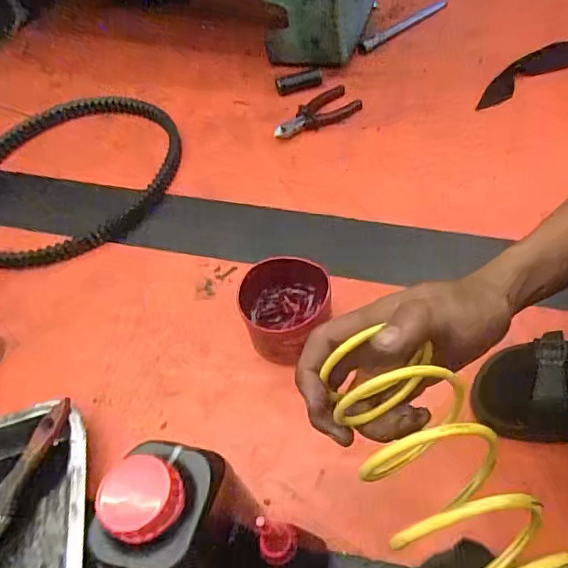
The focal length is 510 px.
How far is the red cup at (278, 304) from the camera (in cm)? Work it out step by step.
Edge pixels: (284, 256), (284, 365)
Physical size parallel to the image plane ≈ 12.4 cm
Size in pixels = 365 − 256 = 109 px
Distance from the camera = focal length × physical size ÷ size in pixels = 510 × 12.4 ÷ 109 = 58.0 cm
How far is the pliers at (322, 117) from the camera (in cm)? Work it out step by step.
Edge pixels: (278, 139), (359, 99)
Physical size parallel to the image plane ≈ 14.7 cm
Size in pixels = √((359 − 278)² + (139 − 99)²) = 90 px
Distance from the camera = focal length × physical size ÷ size in pixels = 510 × 14.7 ÷ 90 = 83.3 cm
